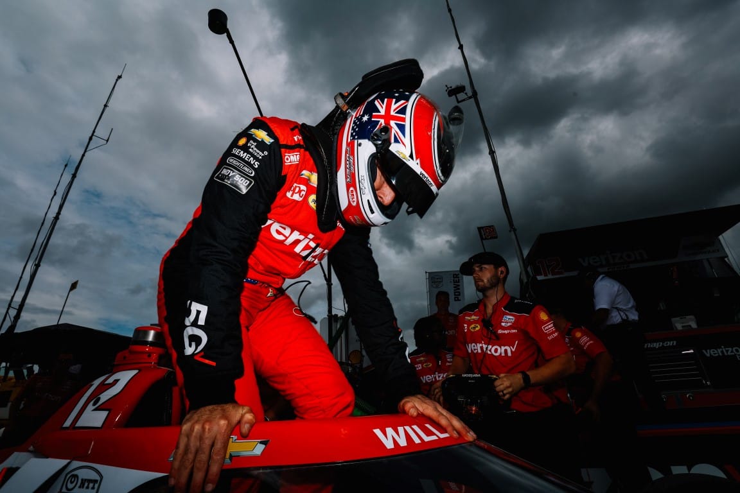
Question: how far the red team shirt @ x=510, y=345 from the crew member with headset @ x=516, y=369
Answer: ~0.3 ft

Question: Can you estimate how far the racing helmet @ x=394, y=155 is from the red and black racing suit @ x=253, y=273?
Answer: ~1.5 ft

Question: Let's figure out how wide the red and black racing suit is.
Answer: ~1.7 ft

